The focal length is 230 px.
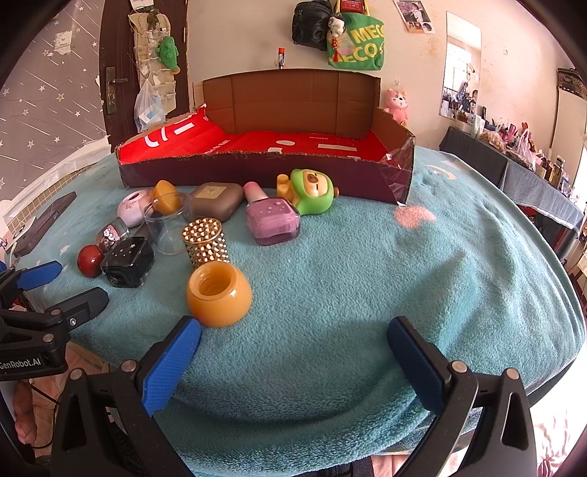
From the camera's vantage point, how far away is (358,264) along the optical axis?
0.15 m

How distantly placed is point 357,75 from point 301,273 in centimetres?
39.5

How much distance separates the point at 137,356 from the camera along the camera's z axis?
9.0 centimetres

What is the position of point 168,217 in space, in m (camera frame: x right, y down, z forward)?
(-0.092, -0.027, 0.145)

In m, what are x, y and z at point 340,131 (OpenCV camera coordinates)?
(0.090, -0.241, 0.387)

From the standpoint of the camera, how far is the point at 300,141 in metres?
0.36

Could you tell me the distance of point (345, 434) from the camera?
0.229 feet

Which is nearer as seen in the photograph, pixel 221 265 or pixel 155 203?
pixel 221 265

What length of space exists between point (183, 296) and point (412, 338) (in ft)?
0.41

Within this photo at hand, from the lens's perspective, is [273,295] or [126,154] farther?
[126,154]

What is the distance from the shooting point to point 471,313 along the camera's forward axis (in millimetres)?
109

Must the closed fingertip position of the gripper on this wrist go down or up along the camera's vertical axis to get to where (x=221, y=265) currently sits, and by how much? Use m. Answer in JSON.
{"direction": "up", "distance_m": 0.031}

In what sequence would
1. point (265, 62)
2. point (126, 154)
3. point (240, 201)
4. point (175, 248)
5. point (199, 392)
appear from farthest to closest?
1. point (265, 62)
2. point (126, 154)
3. point (240, 201)
4. point (175, 248)
5. point (199, 392)

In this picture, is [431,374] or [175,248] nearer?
[431,374]

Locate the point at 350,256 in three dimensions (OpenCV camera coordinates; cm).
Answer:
(3.9, 0.1, 15.1)

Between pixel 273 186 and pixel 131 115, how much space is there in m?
1.21

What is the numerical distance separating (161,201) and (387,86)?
1.51 meters

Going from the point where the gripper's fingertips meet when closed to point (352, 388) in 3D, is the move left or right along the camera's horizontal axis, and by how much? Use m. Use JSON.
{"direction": "right", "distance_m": 0.025}

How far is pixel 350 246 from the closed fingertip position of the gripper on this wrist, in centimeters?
6.6

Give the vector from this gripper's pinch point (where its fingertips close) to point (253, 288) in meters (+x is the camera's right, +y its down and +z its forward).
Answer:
(-0.025, -0.017, 0.001)

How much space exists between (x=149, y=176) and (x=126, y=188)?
0.210 ft

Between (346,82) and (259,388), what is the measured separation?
45.7 centimetres

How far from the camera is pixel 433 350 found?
0.07 m

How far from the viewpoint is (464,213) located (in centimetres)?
20.6

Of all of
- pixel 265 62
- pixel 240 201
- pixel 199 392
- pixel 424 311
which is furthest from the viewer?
pixel 265 62

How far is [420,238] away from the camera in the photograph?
0.16 metres

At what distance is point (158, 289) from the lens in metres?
0.12
